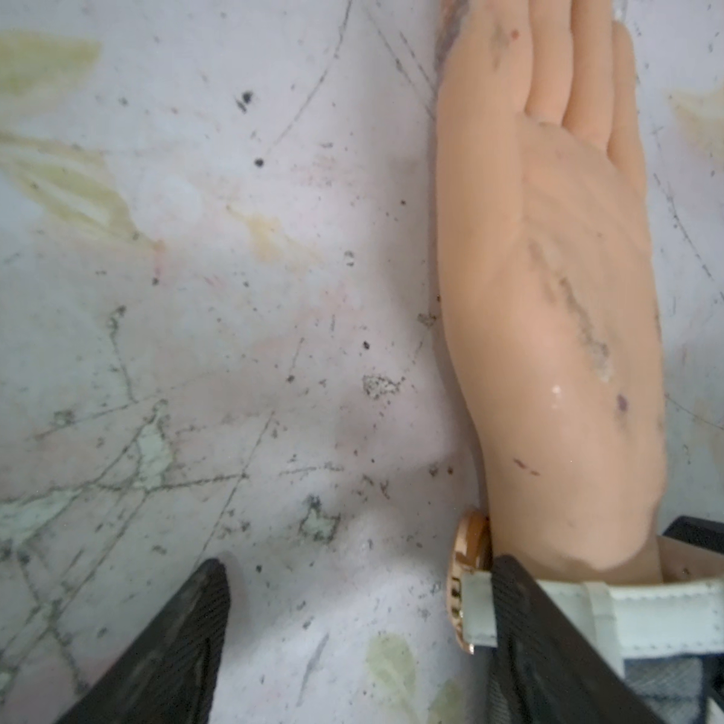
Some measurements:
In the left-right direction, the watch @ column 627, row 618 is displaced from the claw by 6 centimetres right.
